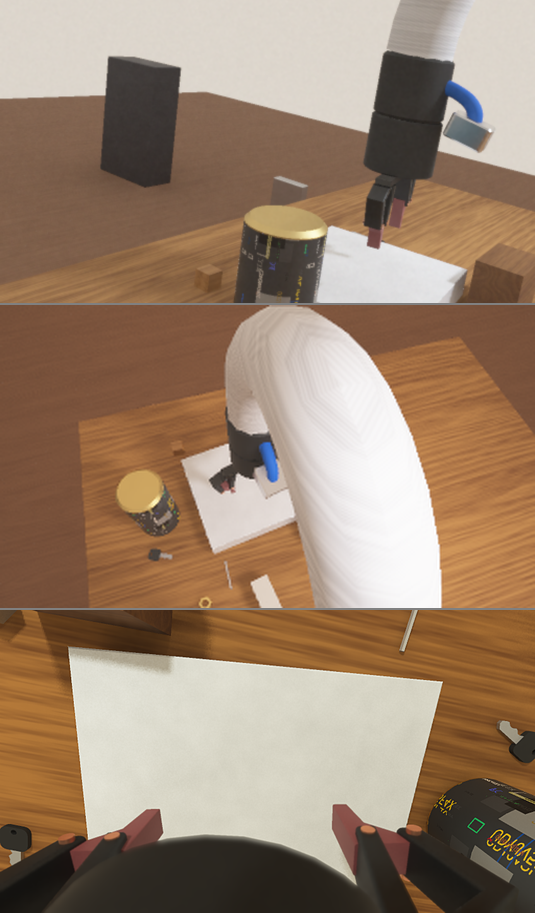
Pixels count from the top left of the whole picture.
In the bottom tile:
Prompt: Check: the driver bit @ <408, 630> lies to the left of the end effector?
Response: no

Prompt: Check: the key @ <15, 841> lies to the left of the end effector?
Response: yes

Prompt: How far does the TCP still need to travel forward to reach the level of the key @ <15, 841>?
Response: 68 mm

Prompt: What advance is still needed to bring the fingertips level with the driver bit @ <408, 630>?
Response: 71 mm

